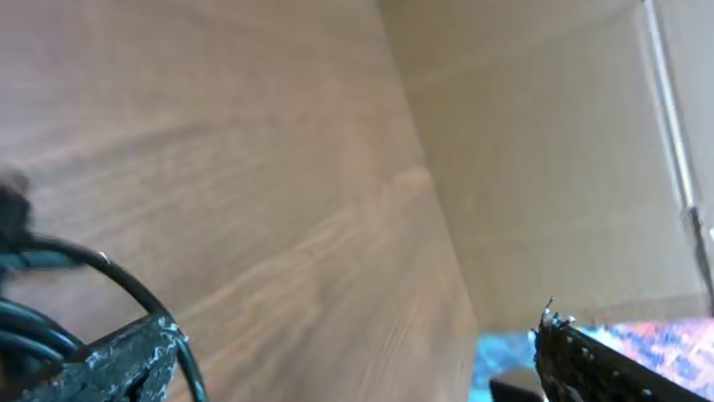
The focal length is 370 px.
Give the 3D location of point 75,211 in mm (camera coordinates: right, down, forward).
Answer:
(-146, 5, 192)

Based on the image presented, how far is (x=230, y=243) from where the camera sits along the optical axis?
10.94 inches

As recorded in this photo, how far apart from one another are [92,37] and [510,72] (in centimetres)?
68.8

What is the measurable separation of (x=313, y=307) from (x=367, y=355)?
10.6 cm

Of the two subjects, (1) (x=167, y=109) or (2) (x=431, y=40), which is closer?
(1) (x=167, y=109)

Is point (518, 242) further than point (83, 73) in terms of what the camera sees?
Yes

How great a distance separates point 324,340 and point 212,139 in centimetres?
20.5

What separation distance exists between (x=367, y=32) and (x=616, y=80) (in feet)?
1.499

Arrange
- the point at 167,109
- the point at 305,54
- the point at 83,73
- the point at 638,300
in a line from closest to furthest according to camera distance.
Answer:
1. the point at 83,73
2. the point at 167,109
3. the point at 305,54
4. the point at 638,300

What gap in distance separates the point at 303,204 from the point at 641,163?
2.157ft

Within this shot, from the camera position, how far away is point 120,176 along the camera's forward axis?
218 mm

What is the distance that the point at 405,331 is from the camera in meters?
0.509

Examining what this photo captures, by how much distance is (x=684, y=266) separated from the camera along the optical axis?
2.271ft

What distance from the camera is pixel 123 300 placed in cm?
20.2

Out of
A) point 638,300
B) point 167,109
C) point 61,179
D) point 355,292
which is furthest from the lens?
point 638,300

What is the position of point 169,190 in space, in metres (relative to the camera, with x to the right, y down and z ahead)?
(-0.123, -0.007, 0.243)

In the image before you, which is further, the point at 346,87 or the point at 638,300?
the point at 638,300

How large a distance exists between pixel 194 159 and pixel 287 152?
11.5cm

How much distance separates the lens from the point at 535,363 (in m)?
0.095

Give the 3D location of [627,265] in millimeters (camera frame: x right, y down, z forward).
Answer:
(539, 128, 729)

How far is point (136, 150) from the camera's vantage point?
0.231 meters

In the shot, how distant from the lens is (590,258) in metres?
0.751

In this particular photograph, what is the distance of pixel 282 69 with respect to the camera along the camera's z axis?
40.2cm
